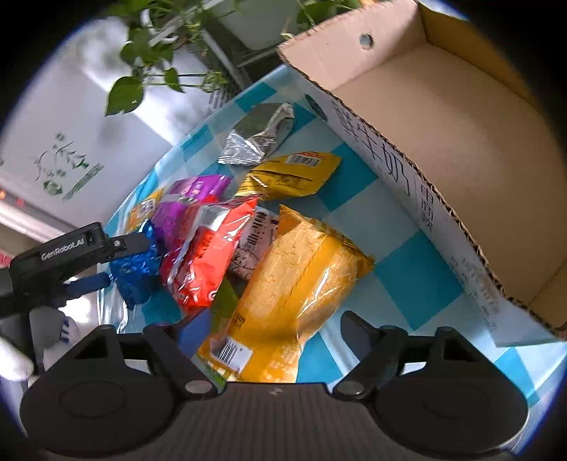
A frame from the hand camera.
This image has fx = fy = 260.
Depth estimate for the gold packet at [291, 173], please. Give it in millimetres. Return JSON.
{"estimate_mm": 204}
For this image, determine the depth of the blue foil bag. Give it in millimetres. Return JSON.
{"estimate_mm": 226}
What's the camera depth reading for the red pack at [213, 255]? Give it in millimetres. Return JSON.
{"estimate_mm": 170}
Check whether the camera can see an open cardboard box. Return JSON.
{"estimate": true}
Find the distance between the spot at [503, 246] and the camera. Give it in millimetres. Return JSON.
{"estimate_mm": 130}
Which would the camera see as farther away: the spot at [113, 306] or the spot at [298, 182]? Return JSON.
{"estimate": "spot at [113, 306]"}
